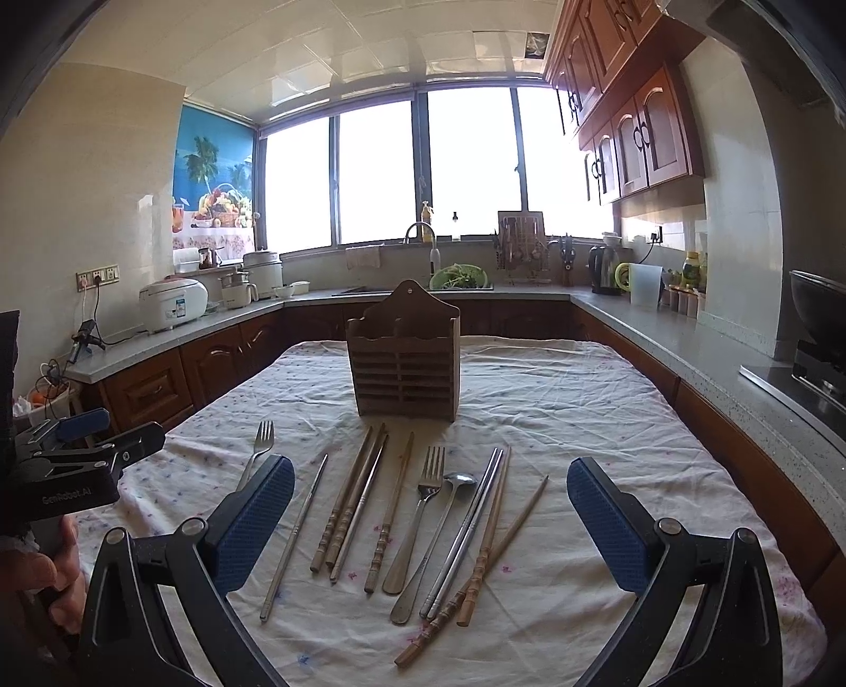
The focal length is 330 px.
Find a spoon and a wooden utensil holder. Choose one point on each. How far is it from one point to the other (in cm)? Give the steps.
Spoon: at (437, 539), depth ≈ 24.0 cm
Wooden utensil holder: at (404, 365), depth ≈ 43.0 cm
Difference across the image ≈ 14.8 cm
Depth difference = 43.0 − 24.0 = 19.0 cm
Straight-line distance = √(difference across the image² + depth difference²) = √(14.8² + 19.0²) = 24.1 cm
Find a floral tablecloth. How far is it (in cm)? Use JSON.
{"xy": [608, 412], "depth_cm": 41.9}
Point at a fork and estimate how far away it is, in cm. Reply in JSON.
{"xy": [420, 508], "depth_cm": 28.1}
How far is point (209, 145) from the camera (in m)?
1.468
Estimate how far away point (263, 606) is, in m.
0.163
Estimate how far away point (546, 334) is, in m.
1.404
